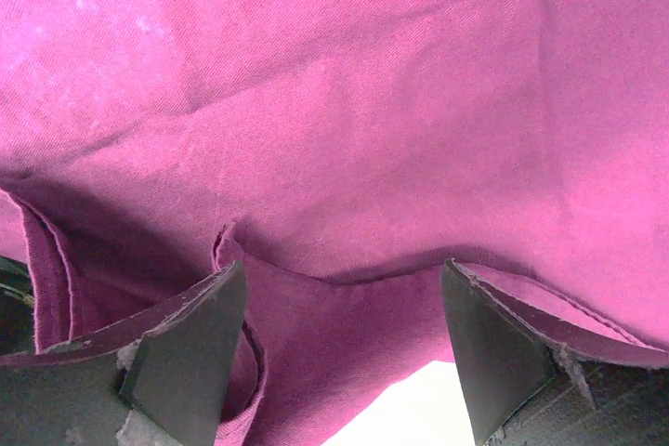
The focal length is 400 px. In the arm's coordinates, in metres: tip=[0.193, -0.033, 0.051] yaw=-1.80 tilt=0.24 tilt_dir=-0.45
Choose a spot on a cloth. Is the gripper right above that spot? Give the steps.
Cloth: at (338, 141)
Where the gripper would land: (337, 203)
Error right in the picture ≈ 0.001 m
Error up in the picture ≈ 0.031 m
Picture right, in the arm's axes = (cos(yaw), sin(yaw)) = (cos(-1.80), sin(-1.80)) = (-0.227, -0.974)
Picture up, in the arm's axes = (-sin(yaw), cos(yaw)) = (0.974, -0.227)
Move = error right × picture right + error up × picture up = 0.001 × (-0.227, -0.974) + 0.031 × (0.974, -0.227) = (0.030, -0.008) m
New position = tip + move = (0.193, -0.033) + (0.030, -0.008) = (0.223, -0.041) m
Distance to move = √(0.030² + (-0.008)²) = 0.031 m
Lined up (within 0.02 m)? 0.031 ≥ 0.02, so no
